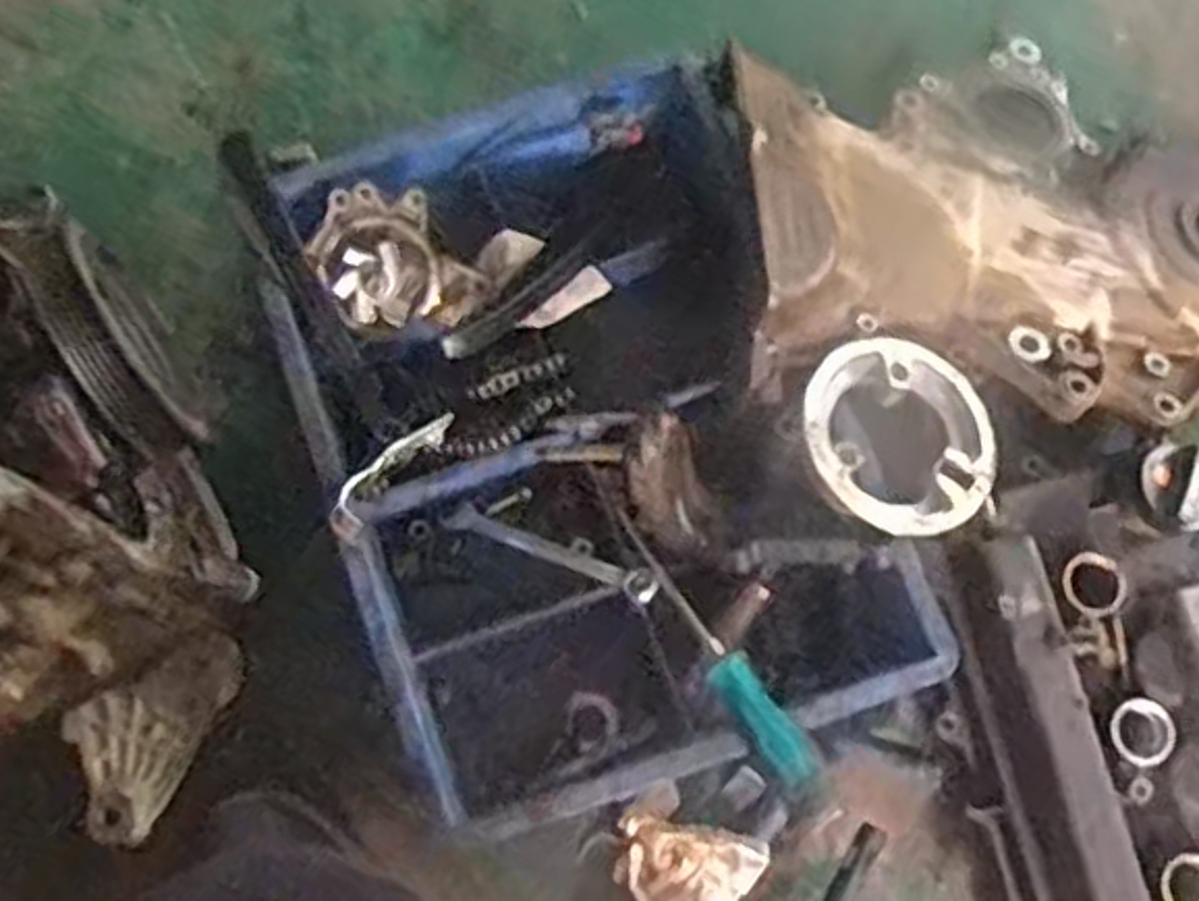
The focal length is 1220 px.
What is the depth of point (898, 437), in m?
0.713
